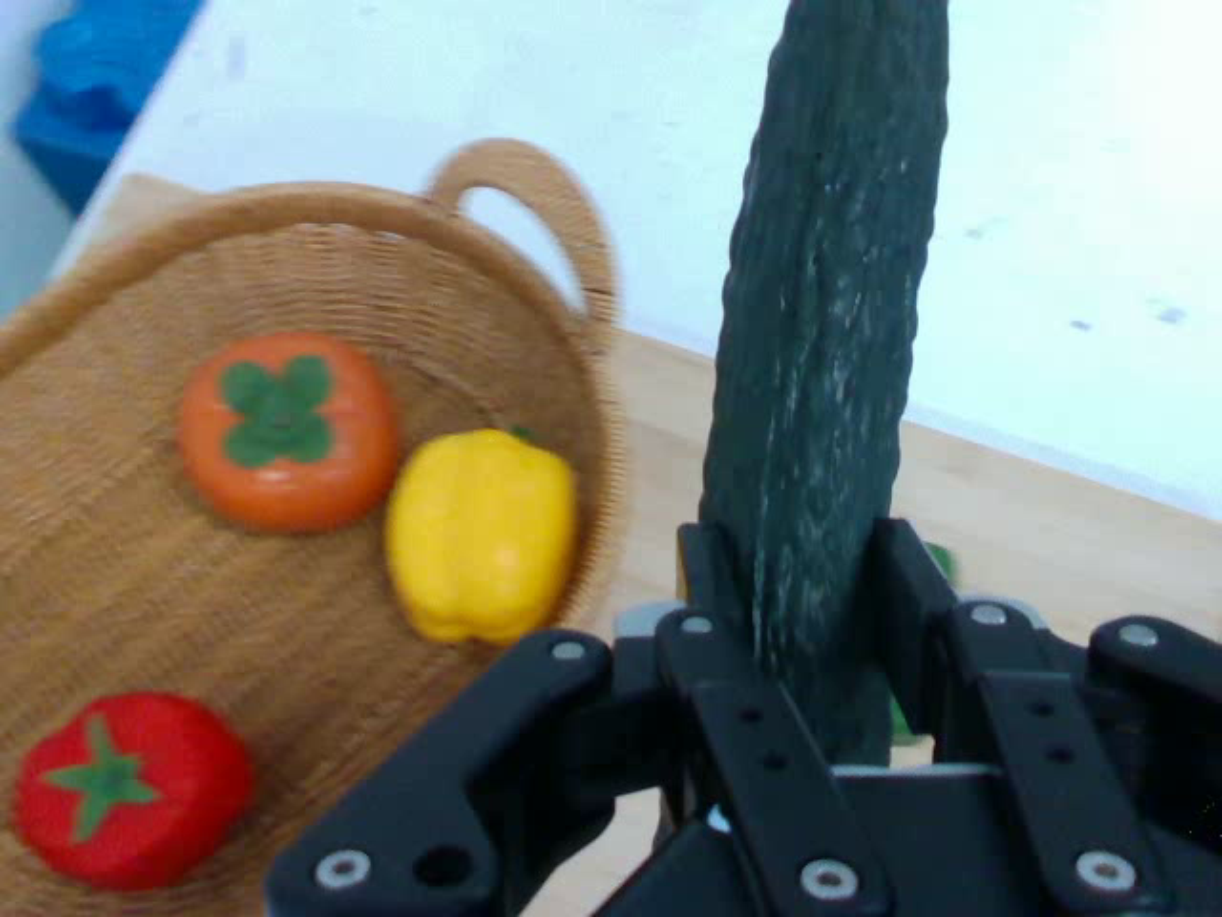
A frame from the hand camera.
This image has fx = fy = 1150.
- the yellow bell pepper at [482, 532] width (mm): 75
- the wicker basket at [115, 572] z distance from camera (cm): 51.4
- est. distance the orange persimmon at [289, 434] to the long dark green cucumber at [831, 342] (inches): 13.1
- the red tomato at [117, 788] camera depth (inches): 16.4
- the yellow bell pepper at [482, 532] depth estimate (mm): 444
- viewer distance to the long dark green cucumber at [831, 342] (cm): 17.7
